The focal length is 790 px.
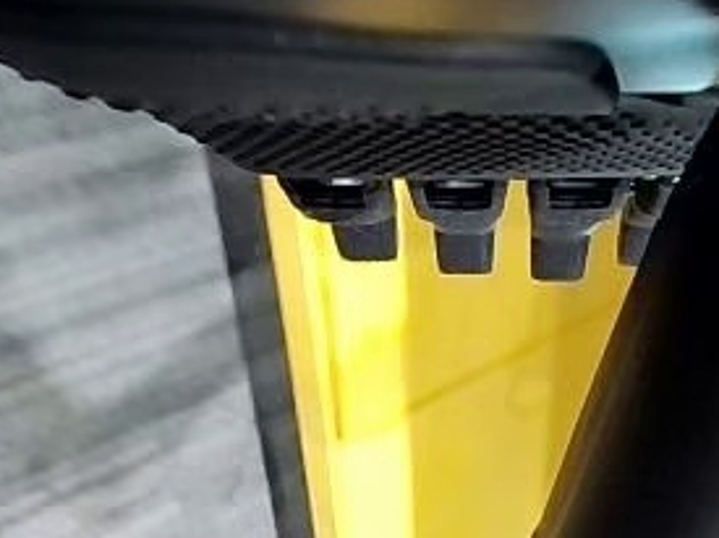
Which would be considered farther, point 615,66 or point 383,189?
point 383,189

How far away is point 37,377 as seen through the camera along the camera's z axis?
0.751 meters

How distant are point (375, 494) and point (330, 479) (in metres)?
0.058

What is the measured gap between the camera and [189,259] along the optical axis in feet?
2.598

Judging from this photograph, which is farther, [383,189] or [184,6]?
[383,189]

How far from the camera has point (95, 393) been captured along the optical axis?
78.4 cm

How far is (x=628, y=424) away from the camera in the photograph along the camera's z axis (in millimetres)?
58

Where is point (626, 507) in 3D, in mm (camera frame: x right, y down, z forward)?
(20, 18, 57)

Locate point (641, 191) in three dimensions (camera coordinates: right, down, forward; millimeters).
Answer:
(57, -16, 154)

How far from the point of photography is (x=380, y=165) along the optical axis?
0.364 ft

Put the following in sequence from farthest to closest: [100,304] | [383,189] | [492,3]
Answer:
[100,304] > [383,189] > [492,3]

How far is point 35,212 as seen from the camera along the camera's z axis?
0.708m

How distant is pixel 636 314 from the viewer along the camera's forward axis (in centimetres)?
6.1

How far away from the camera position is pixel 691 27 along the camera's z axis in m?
0.051

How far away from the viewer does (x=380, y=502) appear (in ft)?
2.518

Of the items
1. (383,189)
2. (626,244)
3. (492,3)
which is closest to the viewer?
(492,3)

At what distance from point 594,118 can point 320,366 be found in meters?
0.597

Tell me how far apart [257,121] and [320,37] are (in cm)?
2.8

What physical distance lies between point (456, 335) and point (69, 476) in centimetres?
38.1

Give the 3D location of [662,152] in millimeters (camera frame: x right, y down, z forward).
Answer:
(38, -15, 97)

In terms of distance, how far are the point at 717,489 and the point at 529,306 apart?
748mm

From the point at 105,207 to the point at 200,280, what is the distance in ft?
0.363

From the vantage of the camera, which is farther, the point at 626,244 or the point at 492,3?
the point at 626,244
